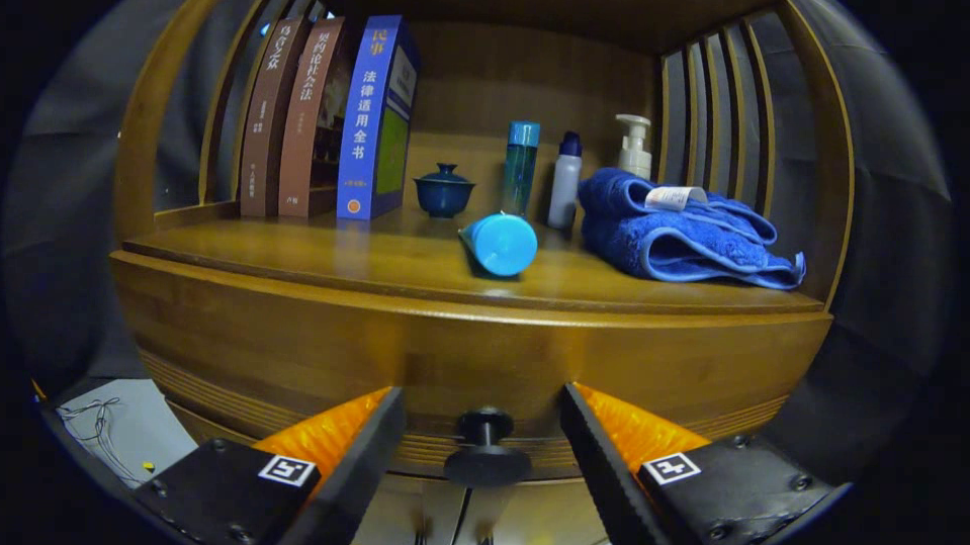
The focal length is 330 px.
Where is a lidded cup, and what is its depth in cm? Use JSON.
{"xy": [445, 189], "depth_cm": 36.0}
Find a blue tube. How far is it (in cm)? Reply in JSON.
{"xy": [501, 242], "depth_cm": 16.2}
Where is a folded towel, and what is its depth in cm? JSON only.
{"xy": [676, 234], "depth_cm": 18.0}
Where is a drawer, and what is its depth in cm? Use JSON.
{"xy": [283, 360], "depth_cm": 13.1}
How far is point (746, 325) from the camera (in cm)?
13.6
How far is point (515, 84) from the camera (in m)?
0.44
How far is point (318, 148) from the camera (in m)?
0.30
